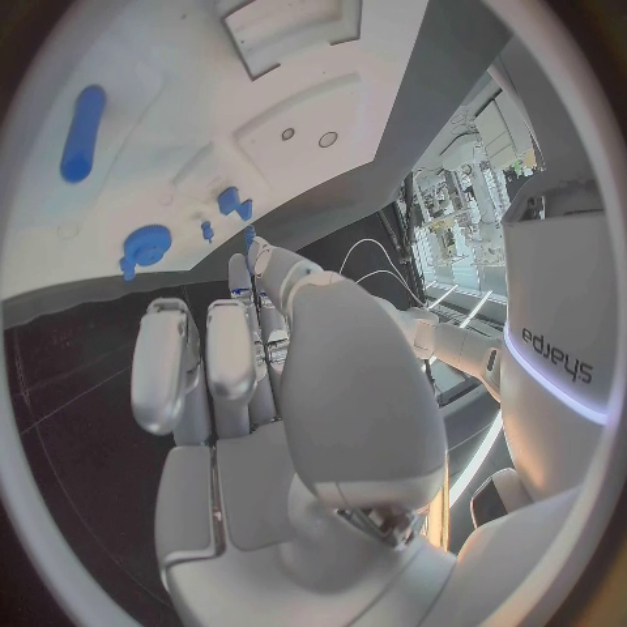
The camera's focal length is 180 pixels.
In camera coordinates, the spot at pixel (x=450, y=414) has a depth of 2.642 meters.
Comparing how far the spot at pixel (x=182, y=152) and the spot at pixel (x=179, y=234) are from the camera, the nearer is the spot at pixel (x=182, y=152).
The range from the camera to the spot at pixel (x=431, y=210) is 2.594 meters.
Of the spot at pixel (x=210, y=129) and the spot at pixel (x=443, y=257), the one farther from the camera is the spot at pixel (x=443, y=257).
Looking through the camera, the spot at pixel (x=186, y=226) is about 0.191 meters away.
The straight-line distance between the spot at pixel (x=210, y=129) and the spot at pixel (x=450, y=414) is 4.278 meters.
